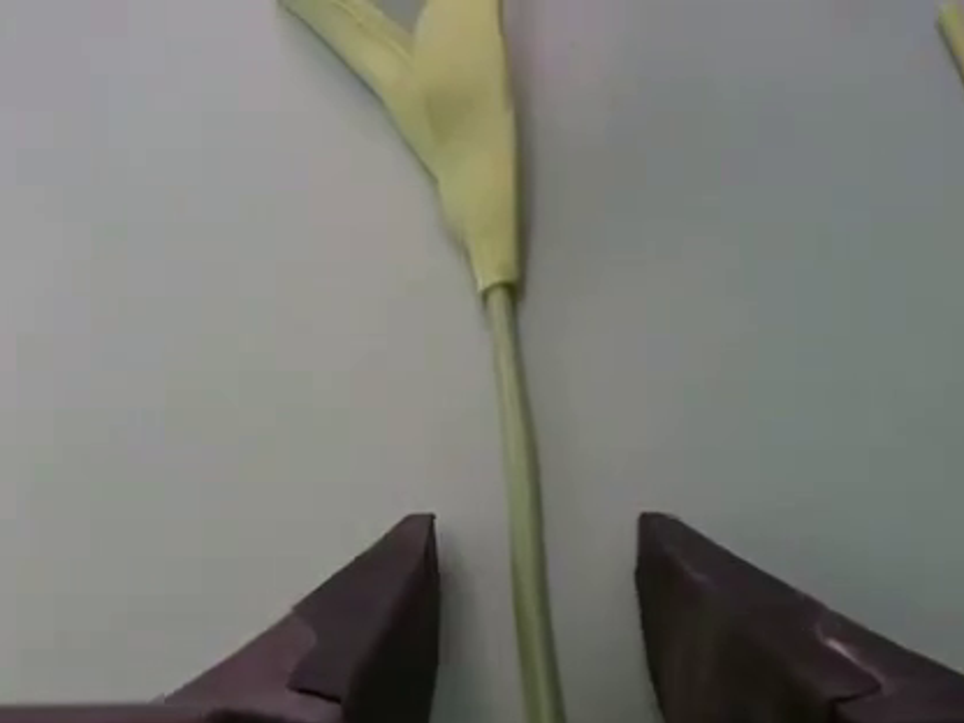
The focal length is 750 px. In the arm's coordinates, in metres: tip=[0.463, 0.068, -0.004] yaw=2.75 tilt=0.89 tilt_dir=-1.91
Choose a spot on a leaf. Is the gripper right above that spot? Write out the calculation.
Leaf: at (466, 117)
Where the gripper would land: (538, 555)
Gap right in the image ≈ -0.008 m
Gap up in the image ≈ 0.072 m
Image right, in the arm's axes = (cos(yaw), sin(yaw)) = (cos(2.75), sin(2.75)) = (-0.924, 0.382)
Image up, in the arm's axes = (-sin(yaw), cos(yaw)) = (-0.382, -0.924)
Move = gap right * image right + gap up * image up = -0.008 * (-0.924, 0.382) + 0.072 * (-0.382, -0.924) = (-0.020, -0.070) m
Goal = tip + move = (0.463, 0.068) + (-0.020, -0.070) = (0.443, -0.002) m
Length of the move = sqrt((-0.020)^2 + (-0.070)^2) = 0.073 m
Lined up (within 0.02 m)? 0.073 >= 0.02, so no
